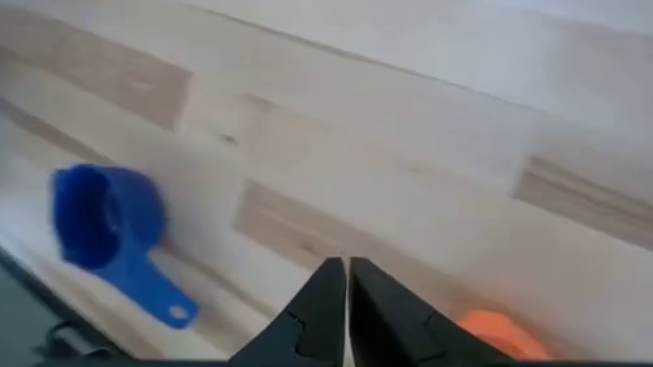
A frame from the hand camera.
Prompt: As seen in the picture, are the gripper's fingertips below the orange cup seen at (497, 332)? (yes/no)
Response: no

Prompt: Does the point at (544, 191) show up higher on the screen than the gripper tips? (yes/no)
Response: yes

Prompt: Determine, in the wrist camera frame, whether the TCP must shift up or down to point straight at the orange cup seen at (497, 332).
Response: down

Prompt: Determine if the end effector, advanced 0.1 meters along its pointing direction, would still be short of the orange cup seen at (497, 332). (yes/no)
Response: no

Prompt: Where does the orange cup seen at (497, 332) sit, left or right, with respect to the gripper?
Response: right

